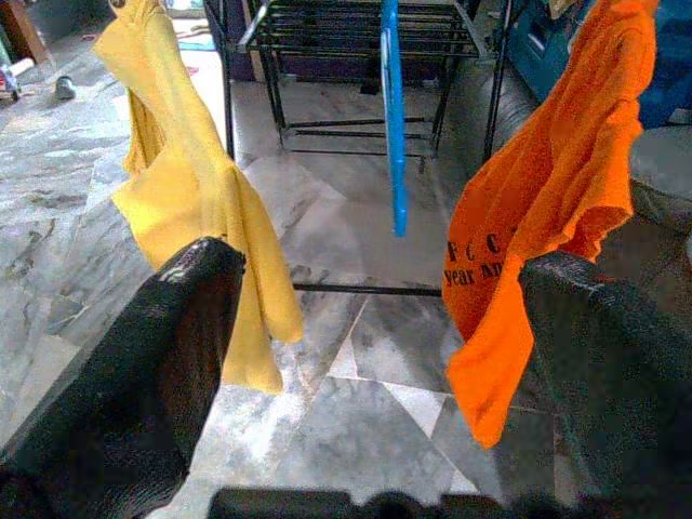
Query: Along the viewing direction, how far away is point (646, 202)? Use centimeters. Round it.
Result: About 55 centimeters
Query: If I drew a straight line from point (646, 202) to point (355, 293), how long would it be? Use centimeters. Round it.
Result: About 68 centimeters
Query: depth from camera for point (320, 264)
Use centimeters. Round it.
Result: About 117 centimeters
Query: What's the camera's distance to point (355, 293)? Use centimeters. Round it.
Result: About 110 centimeters
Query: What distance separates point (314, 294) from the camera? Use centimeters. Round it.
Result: About 109 centimeters
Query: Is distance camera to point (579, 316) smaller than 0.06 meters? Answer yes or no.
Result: No
